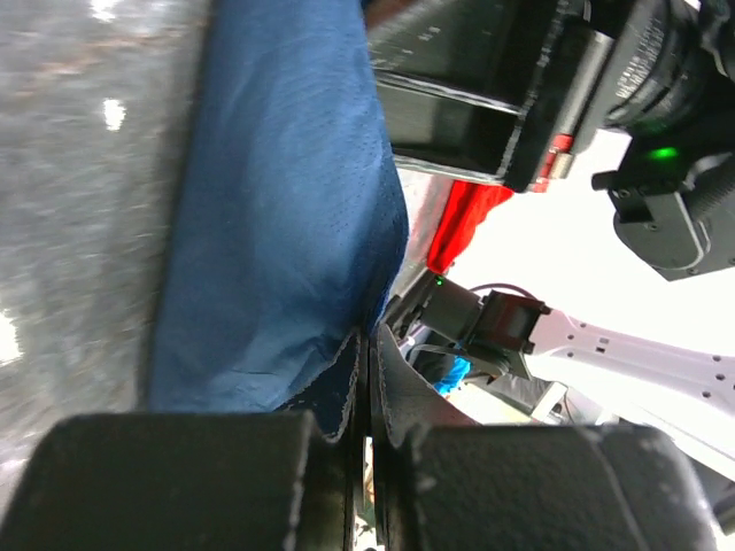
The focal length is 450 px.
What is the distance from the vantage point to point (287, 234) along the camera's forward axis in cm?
11.9

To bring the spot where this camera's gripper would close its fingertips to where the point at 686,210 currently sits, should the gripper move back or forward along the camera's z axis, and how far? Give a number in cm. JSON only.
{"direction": "forward", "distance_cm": 5.5}

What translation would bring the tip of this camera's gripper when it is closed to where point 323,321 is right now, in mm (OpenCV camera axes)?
(-13, -5, -17)

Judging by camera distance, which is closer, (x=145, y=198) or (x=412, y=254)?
(x=145, y=198)

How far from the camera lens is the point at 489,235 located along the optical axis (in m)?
0.80

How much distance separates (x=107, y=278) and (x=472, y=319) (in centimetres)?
43.0

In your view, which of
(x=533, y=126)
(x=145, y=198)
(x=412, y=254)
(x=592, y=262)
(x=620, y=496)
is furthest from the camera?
(x=592, y=262)

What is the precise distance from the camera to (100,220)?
10.0cm

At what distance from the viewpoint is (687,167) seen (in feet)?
0.65

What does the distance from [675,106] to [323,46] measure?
161 mm

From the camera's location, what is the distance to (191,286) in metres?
0.13

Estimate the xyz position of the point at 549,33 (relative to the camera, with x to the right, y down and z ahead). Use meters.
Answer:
(0.051, -0.070, 0.128)

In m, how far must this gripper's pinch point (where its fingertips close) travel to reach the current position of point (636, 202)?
0.15

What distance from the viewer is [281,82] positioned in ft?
0.34

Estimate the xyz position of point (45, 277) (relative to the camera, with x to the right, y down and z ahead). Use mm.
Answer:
(-70, 0, 95)

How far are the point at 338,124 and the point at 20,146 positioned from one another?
0.216ft

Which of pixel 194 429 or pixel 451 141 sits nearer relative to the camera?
pixel 194 429

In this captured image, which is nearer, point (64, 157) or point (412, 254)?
point (64, 157)

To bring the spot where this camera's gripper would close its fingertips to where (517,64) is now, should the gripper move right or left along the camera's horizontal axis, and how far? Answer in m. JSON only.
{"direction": "right", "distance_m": 0.046}

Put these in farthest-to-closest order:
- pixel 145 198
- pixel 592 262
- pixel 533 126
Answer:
1. pixel 592 262
2. pixel 533 126
3. pixel 145 198

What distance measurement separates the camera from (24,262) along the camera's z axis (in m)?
0.09

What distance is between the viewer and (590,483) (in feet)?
0.10

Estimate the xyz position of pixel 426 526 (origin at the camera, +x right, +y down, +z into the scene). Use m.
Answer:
(0.004, 0.017, 0.030)

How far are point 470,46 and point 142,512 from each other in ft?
0.46

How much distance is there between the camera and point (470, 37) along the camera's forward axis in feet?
0.43

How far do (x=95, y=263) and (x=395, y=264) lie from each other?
74mm

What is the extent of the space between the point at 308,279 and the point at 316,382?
0.125ft
